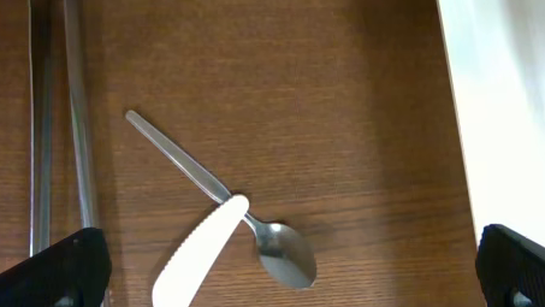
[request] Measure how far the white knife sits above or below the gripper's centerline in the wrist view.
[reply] down 107 millimeters
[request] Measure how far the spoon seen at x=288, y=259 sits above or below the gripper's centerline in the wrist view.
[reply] down 93 millimeters
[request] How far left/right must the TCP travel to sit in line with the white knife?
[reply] left 63 millimeters
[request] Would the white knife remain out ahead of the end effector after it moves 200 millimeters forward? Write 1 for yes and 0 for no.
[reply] 0
